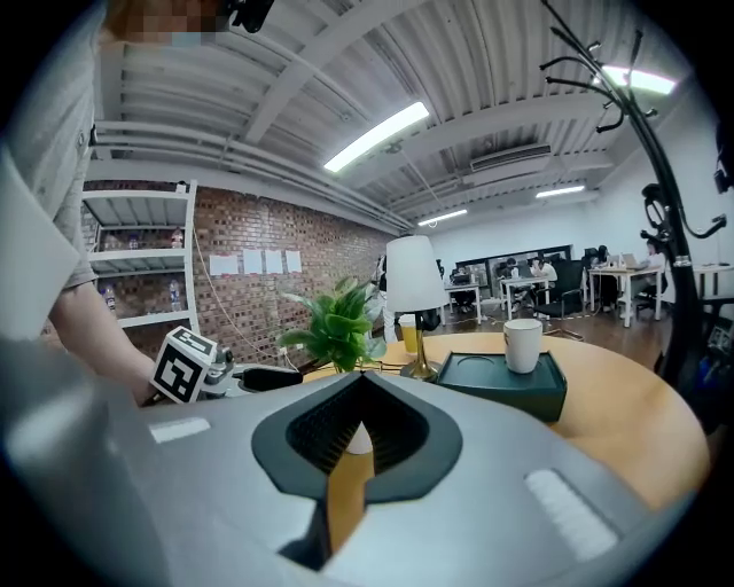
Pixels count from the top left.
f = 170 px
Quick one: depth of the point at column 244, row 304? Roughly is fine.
1.8 m
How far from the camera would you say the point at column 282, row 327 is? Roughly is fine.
2.1 m
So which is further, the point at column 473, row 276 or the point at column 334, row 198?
the point at column 473, row 276
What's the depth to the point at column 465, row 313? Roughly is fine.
3.9 m
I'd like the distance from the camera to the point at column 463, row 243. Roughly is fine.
4.8 m
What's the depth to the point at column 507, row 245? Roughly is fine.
4.1 m
